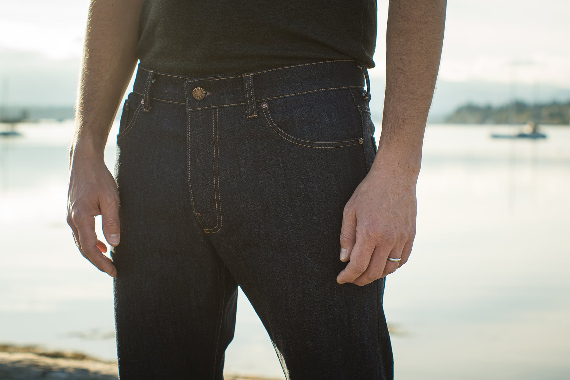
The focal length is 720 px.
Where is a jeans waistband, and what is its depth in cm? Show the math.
Pixel: (249, 85)
Edge pixels: (134, 91), (367, 76)
Apparent span = √((367 - 134)² + (91 - 76)²) = 233 px
Physical span ≈ 32.5 cm
Depth = focal length × physical span / apparent span = 720 × 32.5 / 233 = 100.4 cm
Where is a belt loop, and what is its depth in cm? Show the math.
Pixel: (250, 96)
Edge pixels: (247, 74), (252, 118)
Apparent span = √((252 - 247)² + (118 - 74)²) = 44 px
Physical span ≈ 6.1 cm
Depth = focal length × physical span / apparent span = 720 × 6.1 / 44 = 99.8 cm
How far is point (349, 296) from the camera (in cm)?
96.7
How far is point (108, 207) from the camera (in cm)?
106.8
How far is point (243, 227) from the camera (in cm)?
98.2
